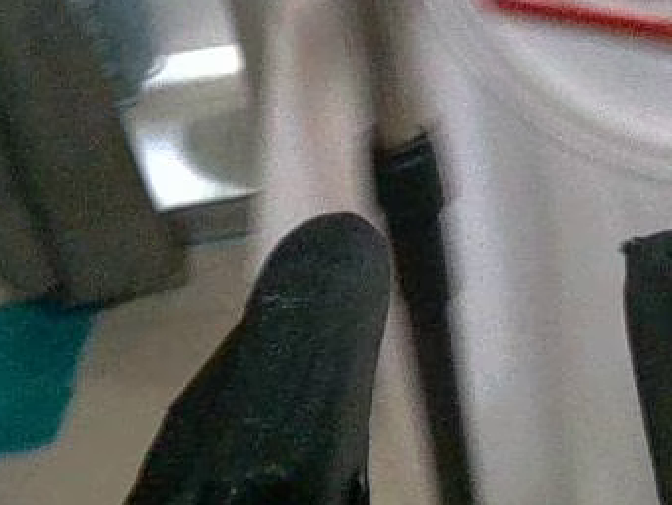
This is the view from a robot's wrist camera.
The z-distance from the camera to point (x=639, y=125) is 28.4 centimetres.
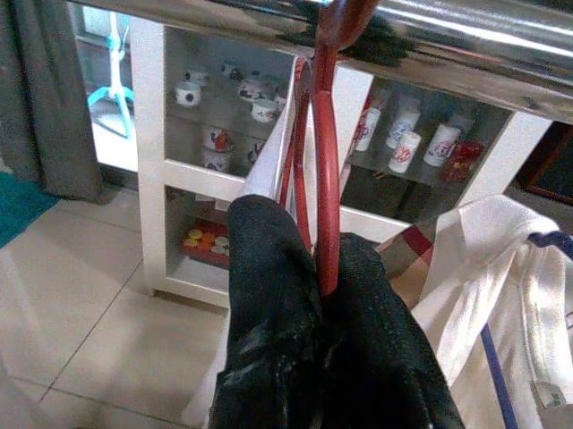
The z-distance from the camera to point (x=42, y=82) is 103.9 centimetres.
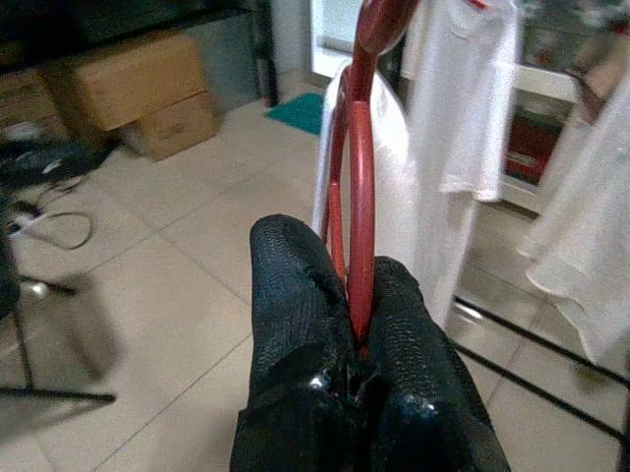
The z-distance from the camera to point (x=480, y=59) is 57.4 centimetres.
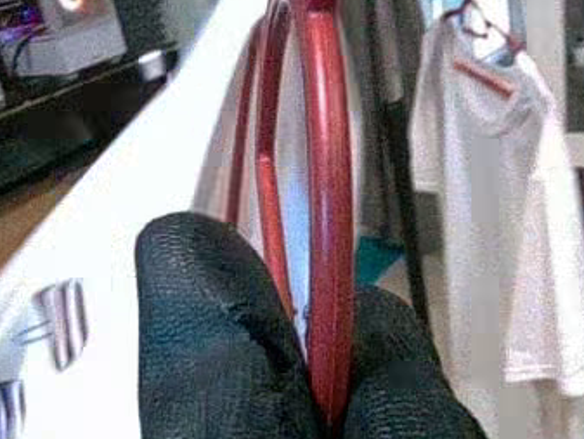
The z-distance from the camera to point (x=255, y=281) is 8.2 centimetres.
